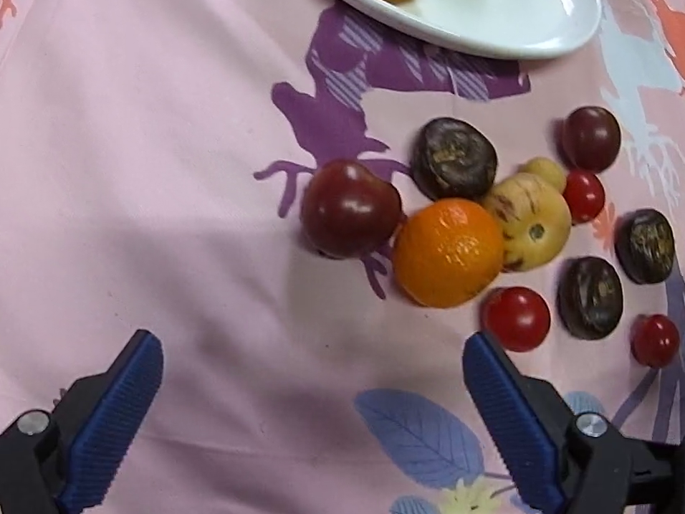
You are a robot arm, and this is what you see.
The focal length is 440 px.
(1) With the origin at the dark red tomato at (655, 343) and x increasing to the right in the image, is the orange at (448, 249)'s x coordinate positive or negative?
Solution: negative
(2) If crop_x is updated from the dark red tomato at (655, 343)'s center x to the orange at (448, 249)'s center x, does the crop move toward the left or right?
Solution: left
